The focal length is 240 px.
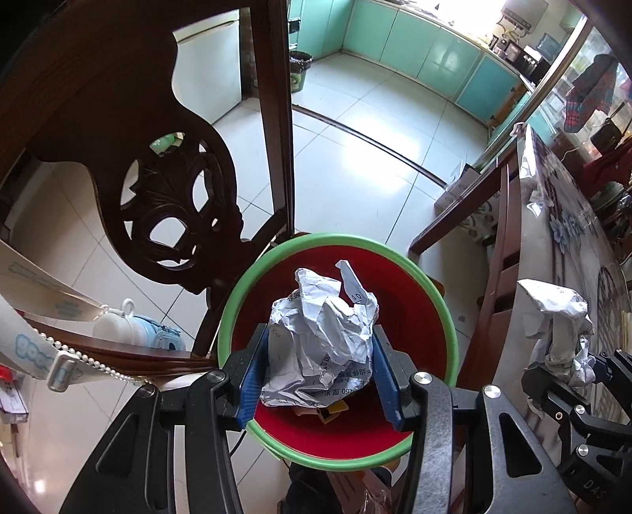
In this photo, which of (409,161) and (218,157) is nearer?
(218,157)

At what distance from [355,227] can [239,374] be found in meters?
0.998

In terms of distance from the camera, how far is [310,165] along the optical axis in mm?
1129

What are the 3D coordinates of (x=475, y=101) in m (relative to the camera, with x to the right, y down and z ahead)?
(1.475, -1.532, 1.500)

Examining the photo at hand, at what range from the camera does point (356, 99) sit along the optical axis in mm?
1425

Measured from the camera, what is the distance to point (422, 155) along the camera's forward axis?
4.232ft

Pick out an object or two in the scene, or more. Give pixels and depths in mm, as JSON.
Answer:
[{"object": "crumpled paper ball", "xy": [322, 336], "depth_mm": 79}]

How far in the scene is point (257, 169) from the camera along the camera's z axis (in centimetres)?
108.3

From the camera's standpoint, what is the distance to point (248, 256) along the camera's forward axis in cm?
38.9

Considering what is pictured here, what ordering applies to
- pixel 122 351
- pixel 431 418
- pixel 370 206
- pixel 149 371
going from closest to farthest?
1. pixel 431 418
2. pixel 122 351
3. pixel 149 371
4. pixel 370 206

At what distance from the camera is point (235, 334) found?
21.5 cm

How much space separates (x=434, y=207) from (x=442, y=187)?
0.195 m

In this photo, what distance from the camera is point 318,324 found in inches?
3.11

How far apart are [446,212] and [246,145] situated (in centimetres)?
101.1

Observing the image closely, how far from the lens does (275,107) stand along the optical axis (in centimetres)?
25.4

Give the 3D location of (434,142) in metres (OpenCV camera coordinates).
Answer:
(0.806, -0.848, 1.368)

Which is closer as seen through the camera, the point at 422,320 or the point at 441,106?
the point at 422,320

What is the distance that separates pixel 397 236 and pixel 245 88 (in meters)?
1.362
